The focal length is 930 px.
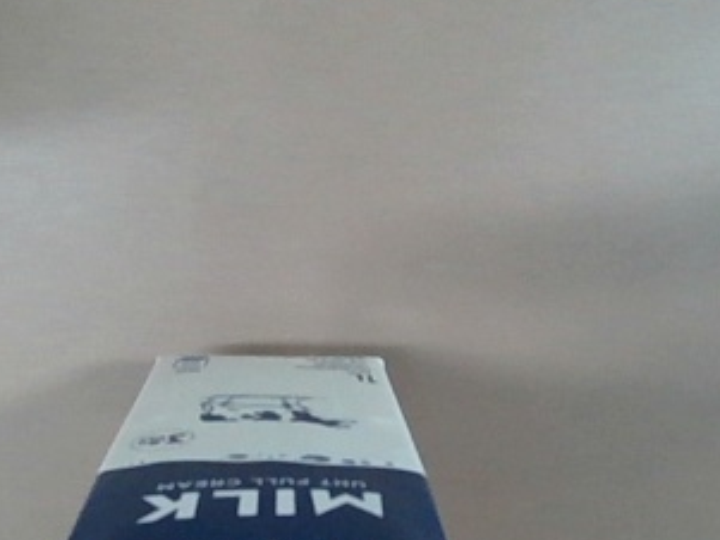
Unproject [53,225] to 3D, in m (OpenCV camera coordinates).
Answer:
(-0.112, -0.016, 0.337)

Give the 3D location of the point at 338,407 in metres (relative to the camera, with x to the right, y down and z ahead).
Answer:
(-0.006, 0.037, 0.246)

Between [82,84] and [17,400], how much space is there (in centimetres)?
11.8

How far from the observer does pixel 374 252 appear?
347 mm

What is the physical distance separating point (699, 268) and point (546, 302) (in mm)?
59

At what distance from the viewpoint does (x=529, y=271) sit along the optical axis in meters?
0.35

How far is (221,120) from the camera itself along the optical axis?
13.39 inches

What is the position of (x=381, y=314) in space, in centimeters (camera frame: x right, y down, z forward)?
(0.8, 1.7, 34.9)

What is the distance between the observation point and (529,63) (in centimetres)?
34.9

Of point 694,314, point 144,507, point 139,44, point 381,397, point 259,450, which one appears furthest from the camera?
point 694,314

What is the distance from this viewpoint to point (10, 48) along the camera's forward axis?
1.090ft

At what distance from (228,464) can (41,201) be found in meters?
0.18

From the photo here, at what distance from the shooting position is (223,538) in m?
0.15

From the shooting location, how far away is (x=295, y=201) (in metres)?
0.34

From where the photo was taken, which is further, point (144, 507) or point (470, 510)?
point (470, 510)

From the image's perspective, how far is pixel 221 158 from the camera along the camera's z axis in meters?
0.34

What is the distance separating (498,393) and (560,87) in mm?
114

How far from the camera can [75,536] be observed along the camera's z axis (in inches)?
6.12

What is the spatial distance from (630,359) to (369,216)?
11.4cm

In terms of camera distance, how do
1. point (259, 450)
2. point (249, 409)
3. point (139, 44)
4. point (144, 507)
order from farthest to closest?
point (139, 44), point (249, 409), point (259, 450), point (144, 507)

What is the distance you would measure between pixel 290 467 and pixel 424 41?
19.8 centimetres

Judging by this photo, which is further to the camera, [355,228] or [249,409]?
[355,228]

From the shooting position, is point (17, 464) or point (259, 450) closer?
point (259, 450)
